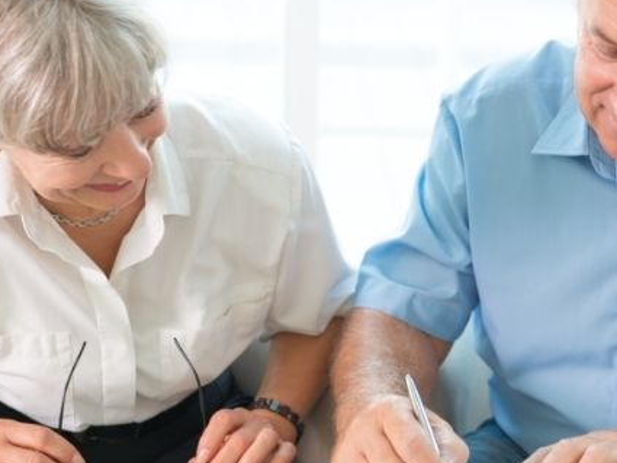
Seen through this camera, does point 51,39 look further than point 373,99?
No

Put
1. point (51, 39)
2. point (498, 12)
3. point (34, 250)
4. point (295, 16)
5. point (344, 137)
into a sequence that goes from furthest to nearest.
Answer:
point (344, 137) > point (498, 12) > point (295, 16) > point (34, 250) > point (51, 39)

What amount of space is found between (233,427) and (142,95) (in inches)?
17.9

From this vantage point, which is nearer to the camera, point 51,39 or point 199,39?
point 51,39

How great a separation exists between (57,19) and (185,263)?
447mm

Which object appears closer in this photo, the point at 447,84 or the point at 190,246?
the point at 190,246

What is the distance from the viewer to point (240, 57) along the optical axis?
3279 millimetres

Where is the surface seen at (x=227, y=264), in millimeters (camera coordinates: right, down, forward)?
(-110, 45, 1778)

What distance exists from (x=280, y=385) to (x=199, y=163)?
32 cm

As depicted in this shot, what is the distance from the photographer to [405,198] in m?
2.95

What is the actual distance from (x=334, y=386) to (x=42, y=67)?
22.0 inches

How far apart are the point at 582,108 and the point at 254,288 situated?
0.52m

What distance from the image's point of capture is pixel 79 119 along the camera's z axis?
140 cm

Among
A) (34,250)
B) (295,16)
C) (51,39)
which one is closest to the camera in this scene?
(51,39)

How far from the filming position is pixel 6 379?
1719mm

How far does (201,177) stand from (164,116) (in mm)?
200

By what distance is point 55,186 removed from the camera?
58.7 inches

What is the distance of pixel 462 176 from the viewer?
1.72m

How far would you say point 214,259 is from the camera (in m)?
1.76

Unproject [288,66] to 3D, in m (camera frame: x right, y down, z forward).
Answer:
(-0.04, -0.30, 2.41)

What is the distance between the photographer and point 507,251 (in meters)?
1.70

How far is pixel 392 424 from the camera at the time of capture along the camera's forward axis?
1.38 metres

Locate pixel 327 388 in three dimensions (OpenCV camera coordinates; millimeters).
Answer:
(27, 222, 1848)
